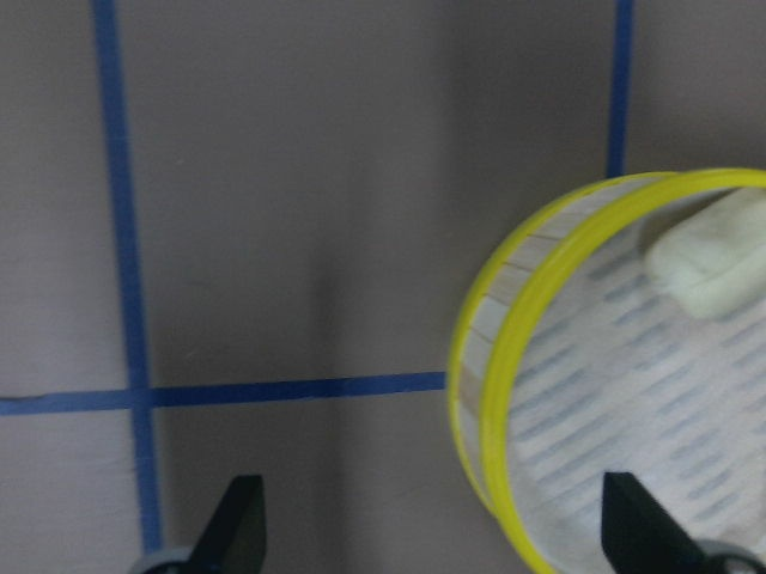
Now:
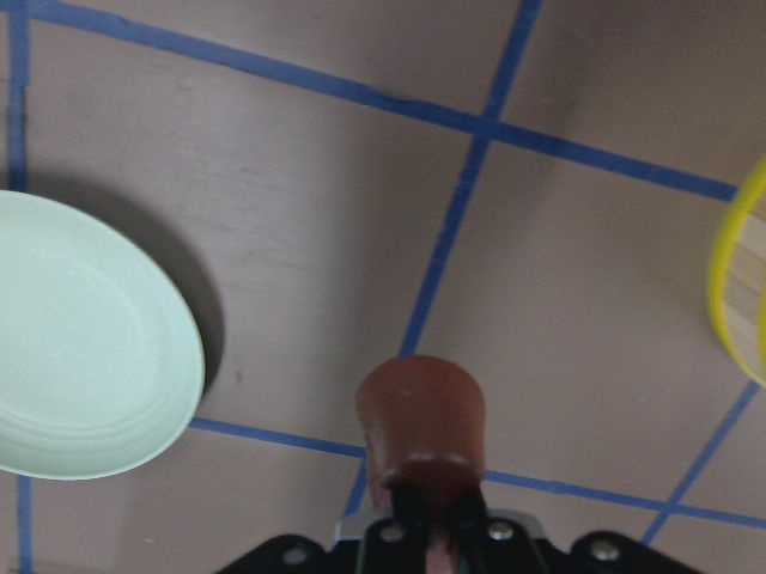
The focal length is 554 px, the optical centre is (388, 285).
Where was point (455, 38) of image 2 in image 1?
[67, 324]
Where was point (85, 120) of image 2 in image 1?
out of view
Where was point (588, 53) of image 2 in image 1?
[219, 297]
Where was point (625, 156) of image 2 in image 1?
[308, 380]
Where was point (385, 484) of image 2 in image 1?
on the gripper
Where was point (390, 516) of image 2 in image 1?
on the gripper
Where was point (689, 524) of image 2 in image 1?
out of view
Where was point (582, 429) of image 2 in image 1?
out of view
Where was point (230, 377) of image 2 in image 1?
out of view
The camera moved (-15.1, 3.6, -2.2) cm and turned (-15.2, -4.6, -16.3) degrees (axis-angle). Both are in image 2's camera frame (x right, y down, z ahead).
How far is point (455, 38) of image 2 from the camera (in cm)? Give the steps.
Same point in image 1: (67, 324)
Lens distortion: small
With the camera's turn undone = (67, 324) rotated by (15.2, 4.6, 16.3) degrees = (136, 93)
Shift in x = 136 − 455 = -319 px
Pixels from centre = 136 − 388 = -252 px
Depth = (focal length × move right − pixels from centre × move ahead) / shift = (554 × (-15.1) − (-252) × (-2.2)) / (-319) = (-8365.4 − 554.4) / (-319) = -8919.8 / (-319) = 28.0 cm
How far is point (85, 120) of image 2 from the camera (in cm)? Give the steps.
Same point in image 1: out of view, so can't triangulate
Estimated depth ≈ 29.3 cm
